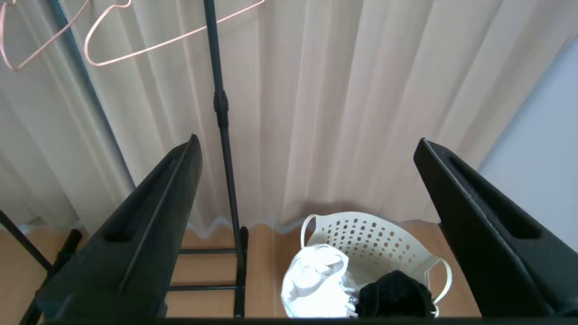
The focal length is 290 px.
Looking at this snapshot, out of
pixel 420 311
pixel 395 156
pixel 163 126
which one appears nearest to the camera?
pixel 420 311

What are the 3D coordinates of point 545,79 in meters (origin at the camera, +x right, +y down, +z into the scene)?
(0.808, -0.263, 0.907)

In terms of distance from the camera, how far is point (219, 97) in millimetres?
661

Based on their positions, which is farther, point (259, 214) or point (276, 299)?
point (259, 214)

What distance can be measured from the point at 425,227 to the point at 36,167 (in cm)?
169.1

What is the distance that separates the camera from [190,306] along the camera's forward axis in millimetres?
1124

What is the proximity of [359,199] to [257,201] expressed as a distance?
46.2cm

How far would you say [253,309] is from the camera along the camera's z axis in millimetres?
1128

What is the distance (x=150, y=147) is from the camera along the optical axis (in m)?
1.033

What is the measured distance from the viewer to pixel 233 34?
2.546 ft

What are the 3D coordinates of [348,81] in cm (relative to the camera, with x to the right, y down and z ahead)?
(17.9, -24.5, 87.3)

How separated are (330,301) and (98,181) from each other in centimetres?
98.8

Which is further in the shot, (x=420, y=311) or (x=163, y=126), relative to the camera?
(x=163, y=126)

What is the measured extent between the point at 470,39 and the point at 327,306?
0.857m

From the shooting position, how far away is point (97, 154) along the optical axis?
99.3 centimetres

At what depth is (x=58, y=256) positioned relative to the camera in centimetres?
120.0

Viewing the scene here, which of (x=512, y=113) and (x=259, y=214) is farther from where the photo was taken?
(x=259, y=214)

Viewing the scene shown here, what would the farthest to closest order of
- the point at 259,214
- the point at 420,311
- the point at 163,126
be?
the point at 259,214, the point at 163,126, the point at 420,311

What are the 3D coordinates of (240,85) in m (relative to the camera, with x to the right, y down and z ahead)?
(-0.144, -0.238, 0.888)

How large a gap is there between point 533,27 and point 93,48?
121.4 cm

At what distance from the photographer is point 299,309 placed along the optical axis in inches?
32.65

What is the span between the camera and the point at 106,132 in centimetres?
94.2

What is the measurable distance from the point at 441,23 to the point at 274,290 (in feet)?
3.568
